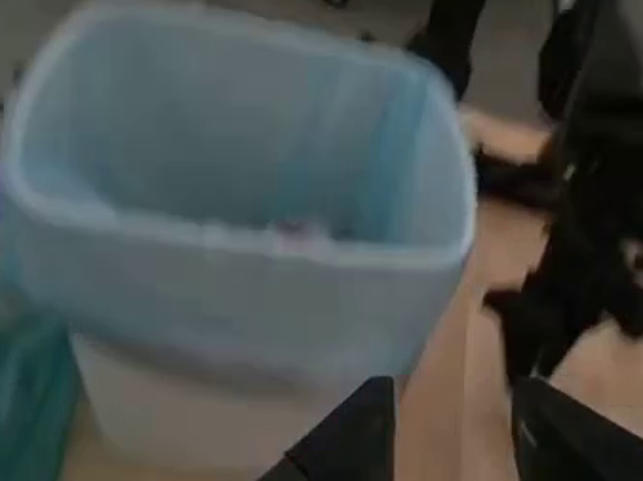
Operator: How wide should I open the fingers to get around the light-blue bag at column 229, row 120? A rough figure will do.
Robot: 9 inches.
